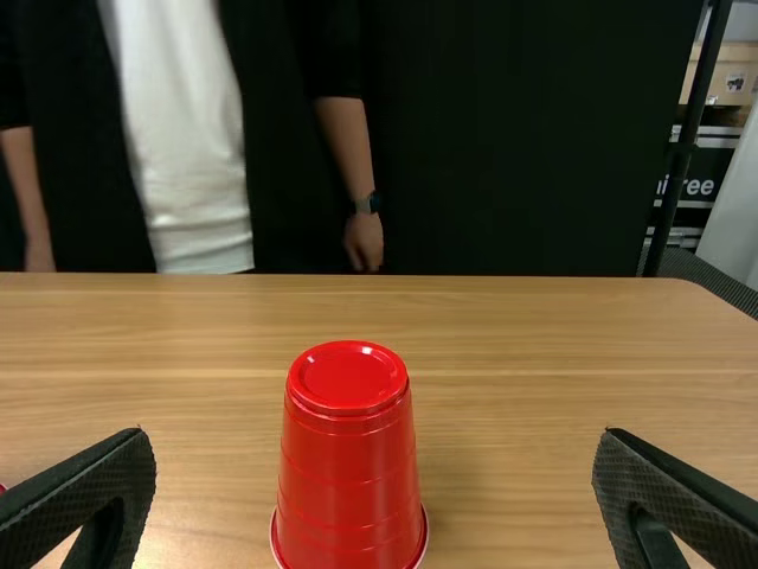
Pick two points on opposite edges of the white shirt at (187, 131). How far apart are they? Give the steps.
Real size ~ 15.4 cm
Endpoints: (127, 144), (242, 121)
Size in pixels = sqrt((242 - 127)**2 + (144 - 121)**2) = 117 px
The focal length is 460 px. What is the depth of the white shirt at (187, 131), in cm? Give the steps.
Depth = focal length * real size / size in pixels = 460 * 15.4 / 117 = 60.5 cm
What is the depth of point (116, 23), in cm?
55.7
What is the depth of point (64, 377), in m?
0.414
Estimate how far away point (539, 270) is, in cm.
103.8
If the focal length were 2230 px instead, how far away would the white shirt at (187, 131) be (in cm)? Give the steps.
Depth = focal length * real size / size in pixels = 2230 * 15.4 / 117 = 293.5 cm
